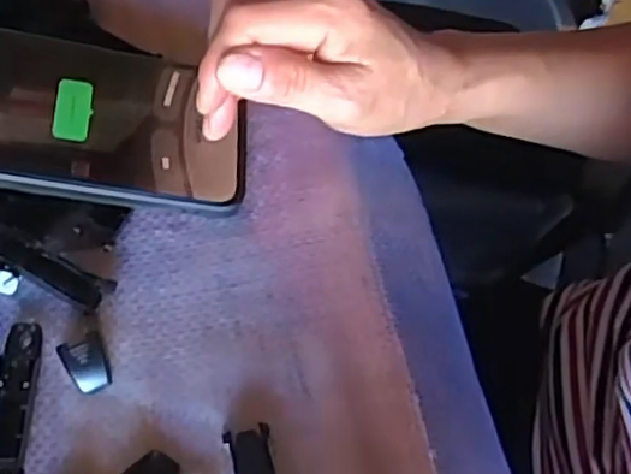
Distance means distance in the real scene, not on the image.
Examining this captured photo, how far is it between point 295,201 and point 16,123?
0.126 meters

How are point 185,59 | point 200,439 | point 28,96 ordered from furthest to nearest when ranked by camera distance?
point 185,59 → point 28,96 → point 200,439

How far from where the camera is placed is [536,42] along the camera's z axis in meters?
0.382

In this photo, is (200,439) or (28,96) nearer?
(200,439)

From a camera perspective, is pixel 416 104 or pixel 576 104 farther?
pixel 576 104

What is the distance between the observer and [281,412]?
0.983 feet

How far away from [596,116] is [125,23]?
0.241 meters

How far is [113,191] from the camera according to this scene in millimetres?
324

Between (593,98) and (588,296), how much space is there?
16.0 centimetres

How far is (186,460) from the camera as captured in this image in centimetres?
29.0

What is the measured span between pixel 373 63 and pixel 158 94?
0.333ft

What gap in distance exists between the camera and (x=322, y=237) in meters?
0.339

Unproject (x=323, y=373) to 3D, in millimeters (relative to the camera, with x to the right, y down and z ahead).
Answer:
(3, 55, 310)

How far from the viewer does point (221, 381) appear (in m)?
0.306

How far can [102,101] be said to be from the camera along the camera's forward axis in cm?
33.9

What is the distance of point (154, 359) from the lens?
0.309 metres

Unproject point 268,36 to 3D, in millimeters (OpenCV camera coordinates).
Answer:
(-19, -80, 307)

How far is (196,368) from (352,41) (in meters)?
0.147

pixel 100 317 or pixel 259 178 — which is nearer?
pixel 100 317

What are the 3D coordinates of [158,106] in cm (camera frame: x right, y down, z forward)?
(-7.3, -6.0, 34.7)

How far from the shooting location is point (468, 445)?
30.8 centimetres

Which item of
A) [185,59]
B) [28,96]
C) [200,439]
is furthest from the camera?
[185,59]

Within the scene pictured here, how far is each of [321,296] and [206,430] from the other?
0.075 metres
